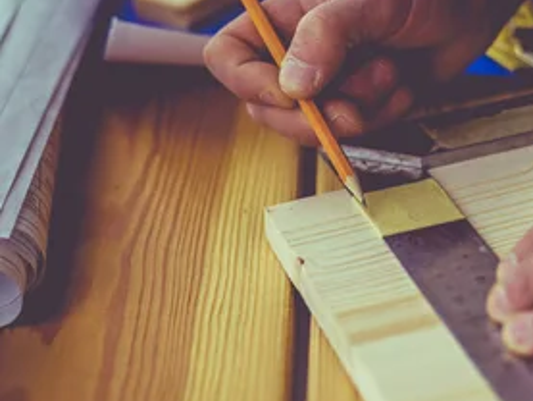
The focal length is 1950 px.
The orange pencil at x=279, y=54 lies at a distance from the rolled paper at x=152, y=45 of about 12 cm.
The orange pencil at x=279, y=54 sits 107 cm from the camera.
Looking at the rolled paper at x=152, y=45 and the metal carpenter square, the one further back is the rolled paper.
